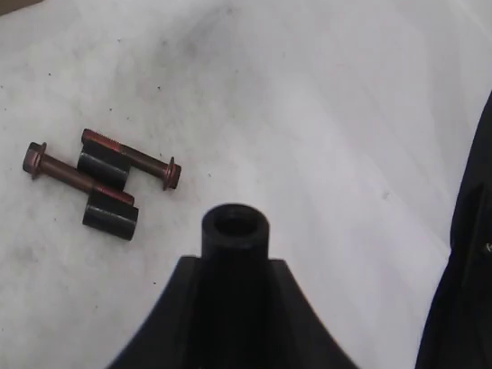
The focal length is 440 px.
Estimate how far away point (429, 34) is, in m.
0.447
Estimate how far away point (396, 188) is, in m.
0.360
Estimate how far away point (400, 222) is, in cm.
34.8
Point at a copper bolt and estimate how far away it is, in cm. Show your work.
Location: (169, 173)
Edge pixels: (102, 134), (178, 179)
Apparent size = √((178 - 102)² + (179 - 134)²) = 88 px
Actual size ≈ 5.0 cm
Depth = focal length × actual size / apparent size = 440 × 5.0 / 88 = 25.0 cm
